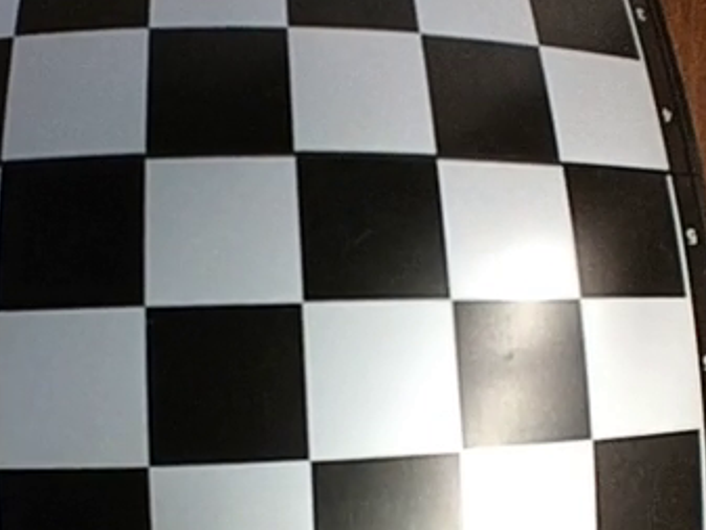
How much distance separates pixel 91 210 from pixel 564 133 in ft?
0.361

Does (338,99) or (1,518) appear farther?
(338,99)

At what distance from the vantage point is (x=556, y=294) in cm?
15.3

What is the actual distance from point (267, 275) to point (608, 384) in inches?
3.13

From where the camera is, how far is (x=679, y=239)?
165 millimetres

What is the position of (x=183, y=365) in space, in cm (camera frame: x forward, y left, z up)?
(13.3, 3.3, -1.9)

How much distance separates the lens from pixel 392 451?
13.7 cm

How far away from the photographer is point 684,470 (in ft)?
0.492

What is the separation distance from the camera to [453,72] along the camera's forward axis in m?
0.162

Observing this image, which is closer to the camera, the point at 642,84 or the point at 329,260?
the point at 329,260

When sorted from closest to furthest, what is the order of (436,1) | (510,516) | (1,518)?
(1,518) → (510,516) → (436,1)

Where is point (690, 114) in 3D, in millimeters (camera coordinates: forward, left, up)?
(177, -93, 43)

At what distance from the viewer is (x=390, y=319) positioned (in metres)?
0.144

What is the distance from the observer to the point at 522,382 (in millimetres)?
147

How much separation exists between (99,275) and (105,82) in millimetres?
44

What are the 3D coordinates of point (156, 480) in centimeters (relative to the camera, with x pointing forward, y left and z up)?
(12.7, 3.8, -4.1)

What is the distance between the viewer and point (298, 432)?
13.5cm

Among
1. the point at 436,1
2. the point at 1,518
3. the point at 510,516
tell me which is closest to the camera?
the point at 1,518

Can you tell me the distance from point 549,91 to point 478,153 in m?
0.028

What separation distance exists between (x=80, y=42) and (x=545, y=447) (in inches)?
5.34

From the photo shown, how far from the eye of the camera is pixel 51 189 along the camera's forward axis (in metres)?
0.137
